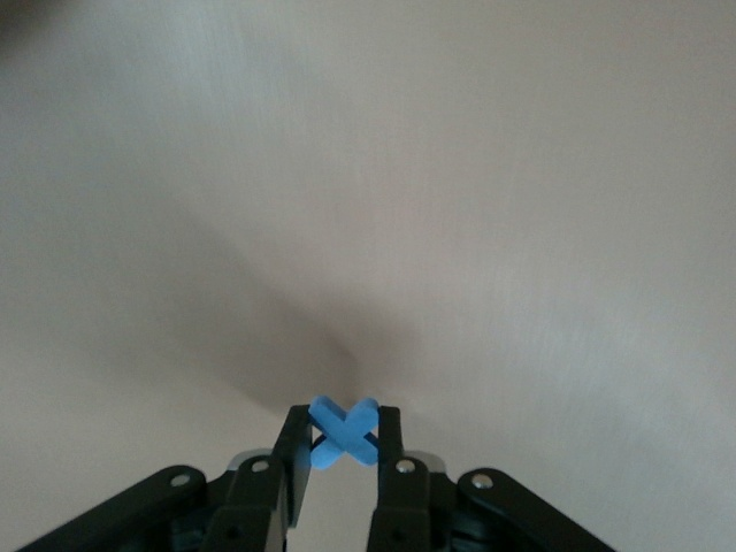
[INFO] camera depth of the spot at (204,490) (cm): 11
[INFO] viewer distance to the spot at (238,343) (cm): 18
[INFO] which nearer the spot at (196,228) vs the spot at (70,522): spot at (70,522)
[INFO] true distance the spot at (70,522) to the spot at (196,228) (cm): 10
[INFO] camera-to-spot at (413,151) distance (cm): 17
[INFO] lens-to-spot at (493,142) distance (cm): 17
[INFO] depth at the spot at (639,173) (cm): 17
[INFO] point-to-point distance the spot at (639,173)–the spot at (413,151) (cm): 9
